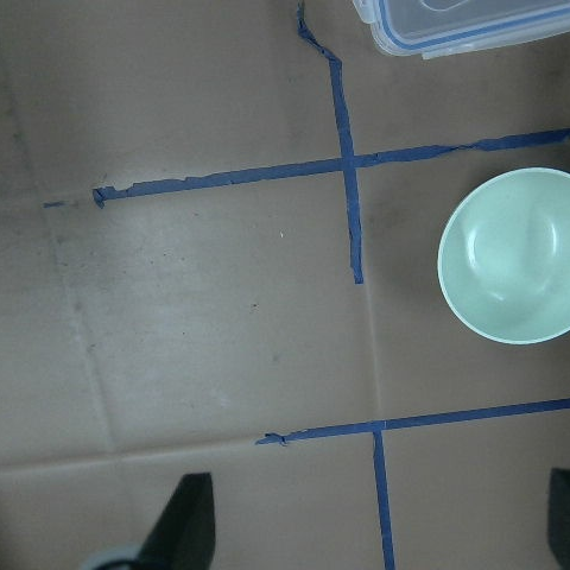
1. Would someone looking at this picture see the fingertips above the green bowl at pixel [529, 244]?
No.
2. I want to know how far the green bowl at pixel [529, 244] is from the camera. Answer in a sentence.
Relative to the camera, the green bowl sits at a depth of 458 millimetres.
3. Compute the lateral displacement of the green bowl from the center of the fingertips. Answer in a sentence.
The side-to-side move that centers the gripper on the green bowl is 146 millimetres right.
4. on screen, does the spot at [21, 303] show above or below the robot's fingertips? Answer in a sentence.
The spot at [21, 303] appears above the robot's fingertips in the picture.
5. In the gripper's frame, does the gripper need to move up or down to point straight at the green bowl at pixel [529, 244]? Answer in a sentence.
In gripper coordinates, the vertical direction toward the green bowl at pixel [529, 244] is up.
